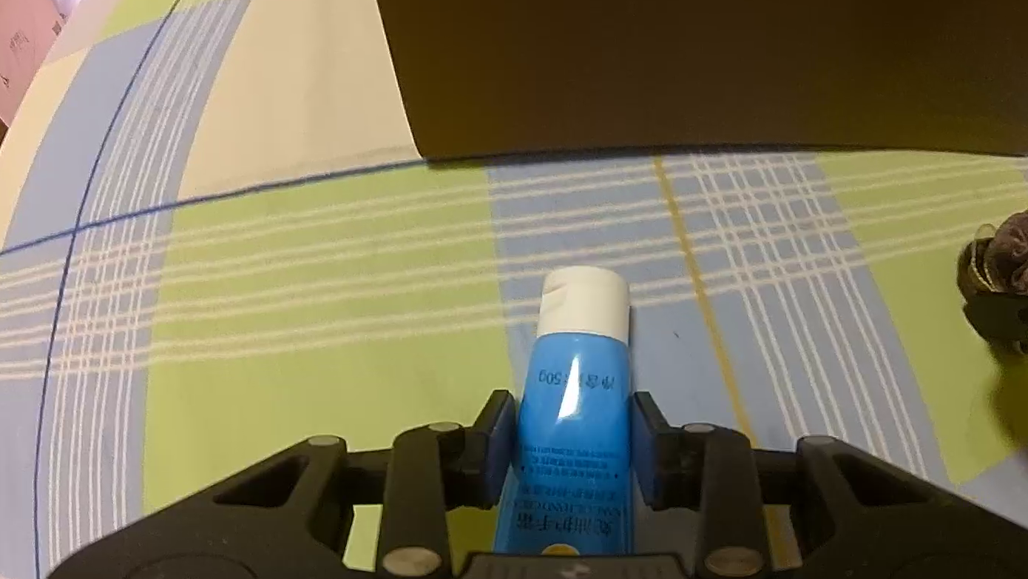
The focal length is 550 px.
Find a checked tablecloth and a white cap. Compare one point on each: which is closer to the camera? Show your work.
Checked tablecloth: pixel (283, 271), depth ≈ 19.1 cm
White cap: pixel (586, 303), depth ≈ 15.6 cm
Comparison: 15.6 < 19.1
Closer to the camera: white cap
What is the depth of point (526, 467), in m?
0.134
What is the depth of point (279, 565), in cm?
5.4
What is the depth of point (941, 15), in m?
0.155
